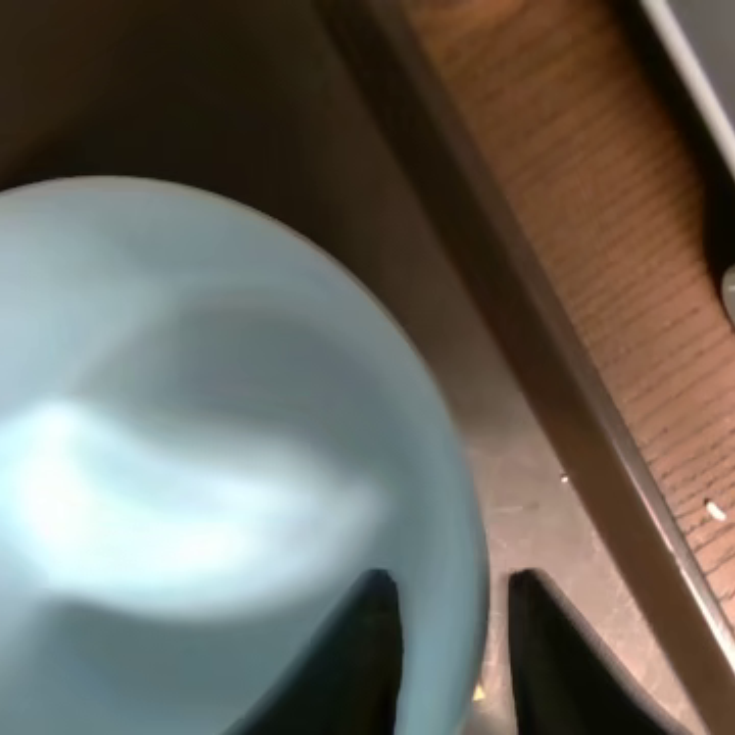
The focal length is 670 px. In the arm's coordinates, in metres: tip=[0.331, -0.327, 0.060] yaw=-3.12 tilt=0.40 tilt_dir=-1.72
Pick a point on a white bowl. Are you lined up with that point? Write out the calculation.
White bowl: at (121, 431)
Spot straight below the gripper: (422, 492)
Error right in the picture: about -0.062 m
Error up in the picture: about 0.018 m
Picture right, in the arm's axes = (cos(yaw), sin(yaw)) = (cos(-3.12), sin(-3.12)) = (-1.000, -0.022)
Picture up, in the arm's axes = (-sin(yaw), cos(yaw)) = (0.022, -1.000)
Move = error right * picture right + error up * picture up = -0.062 * (-1.000, -0.022) + 0.018 * (0.022, -1.000) = (0.062, -0.017) m
New position = tip + move = (0.331, -0.327) + (0.062, -0.017) = (0.393, -0.344) m
Length of the move = sqrt(0.062^2 + (-0.017)^2) = 0.064 m
Lined up (within 0.02 m)? 0.064 >= 0.02, so no
